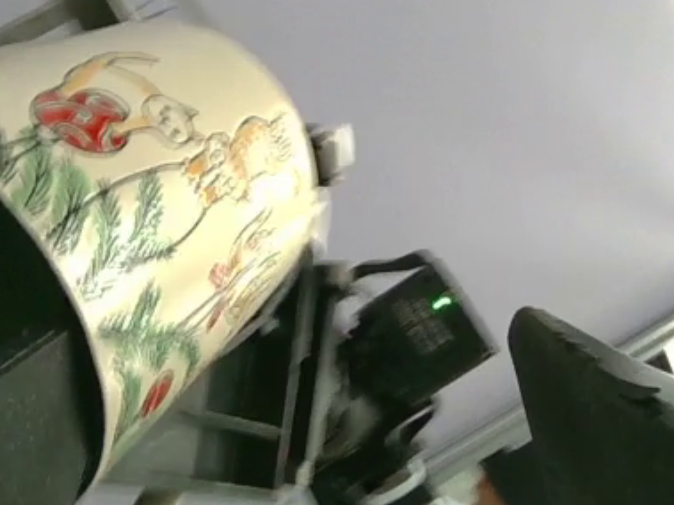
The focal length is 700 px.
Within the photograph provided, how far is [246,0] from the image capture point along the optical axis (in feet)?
2.387

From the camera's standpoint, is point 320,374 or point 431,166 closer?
point 320,374

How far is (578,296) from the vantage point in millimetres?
870

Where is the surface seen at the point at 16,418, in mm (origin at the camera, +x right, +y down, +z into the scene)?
(-47, 25, 102)

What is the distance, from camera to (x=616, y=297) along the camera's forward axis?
880 mm

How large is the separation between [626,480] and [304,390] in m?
0.172

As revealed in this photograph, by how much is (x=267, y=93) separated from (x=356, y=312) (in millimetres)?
205

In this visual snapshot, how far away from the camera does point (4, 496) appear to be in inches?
3.88

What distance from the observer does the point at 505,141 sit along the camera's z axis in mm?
815

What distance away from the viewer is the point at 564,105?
2.699 ft

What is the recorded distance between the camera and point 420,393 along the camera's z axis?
1.106ft

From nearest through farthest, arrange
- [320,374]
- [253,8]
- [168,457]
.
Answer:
1. [168,457]
2. [320,374]
3. [253,8]

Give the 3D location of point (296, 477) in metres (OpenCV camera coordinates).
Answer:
(-0.015, 0.080, 0.249)

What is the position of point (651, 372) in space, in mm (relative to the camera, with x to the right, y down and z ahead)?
(48, 18, 107)

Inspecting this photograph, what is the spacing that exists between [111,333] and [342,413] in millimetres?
225

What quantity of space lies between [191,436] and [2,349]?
119 mm

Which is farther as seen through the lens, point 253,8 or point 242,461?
point 253,8

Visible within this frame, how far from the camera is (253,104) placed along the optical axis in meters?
0.157

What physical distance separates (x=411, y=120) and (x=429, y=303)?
0.488 meters

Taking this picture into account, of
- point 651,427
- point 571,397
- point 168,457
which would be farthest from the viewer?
point 168,457

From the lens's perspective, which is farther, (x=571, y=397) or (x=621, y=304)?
(x=621, y=304)

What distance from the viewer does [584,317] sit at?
876mm
